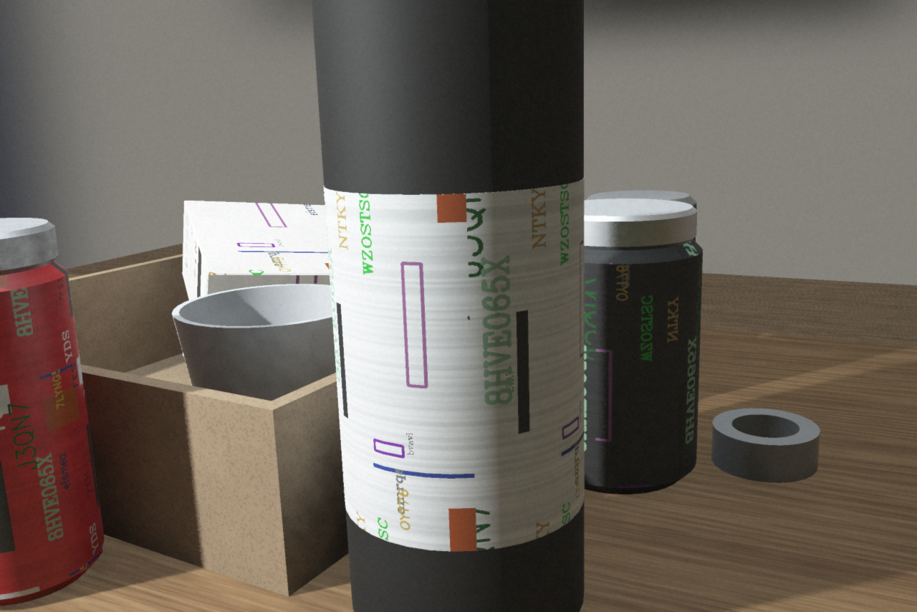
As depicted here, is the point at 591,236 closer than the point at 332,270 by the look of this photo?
No

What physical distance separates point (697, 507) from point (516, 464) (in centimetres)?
15.1

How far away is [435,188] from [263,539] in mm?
161

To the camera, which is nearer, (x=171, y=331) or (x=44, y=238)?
(x=44, y=238)

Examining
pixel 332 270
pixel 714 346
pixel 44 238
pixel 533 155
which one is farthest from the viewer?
pixel 714 346

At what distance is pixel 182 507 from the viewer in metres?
0.358

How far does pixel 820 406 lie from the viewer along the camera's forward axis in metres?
0.516

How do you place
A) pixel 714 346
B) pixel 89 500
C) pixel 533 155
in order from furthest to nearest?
pixel 714 346, pixel 89 500, pixel 533 155

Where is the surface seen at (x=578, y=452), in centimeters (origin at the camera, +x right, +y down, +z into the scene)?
(4.1, 5.0, 30.5)

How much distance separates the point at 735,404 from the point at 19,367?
384 millimetres

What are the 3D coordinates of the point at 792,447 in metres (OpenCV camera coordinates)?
(0.157, 0.066, 0.415)

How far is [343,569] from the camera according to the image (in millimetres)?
355

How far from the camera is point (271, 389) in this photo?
15.15 inches

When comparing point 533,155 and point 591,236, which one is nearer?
point 533,155

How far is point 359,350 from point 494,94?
91 millimetres

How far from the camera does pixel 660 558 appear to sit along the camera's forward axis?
355 mm

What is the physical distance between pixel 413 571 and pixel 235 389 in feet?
0.443

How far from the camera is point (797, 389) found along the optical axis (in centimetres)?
54.7

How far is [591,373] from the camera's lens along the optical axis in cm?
39.7

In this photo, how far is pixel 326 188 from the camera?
11.37 inches

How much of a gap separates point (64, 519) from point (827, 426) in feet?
1.259

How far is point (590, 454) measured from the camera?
1.334ft

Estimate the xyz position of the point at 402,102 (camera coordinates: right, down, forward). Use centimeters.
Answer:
(-1.6, -5.9, 25.6)
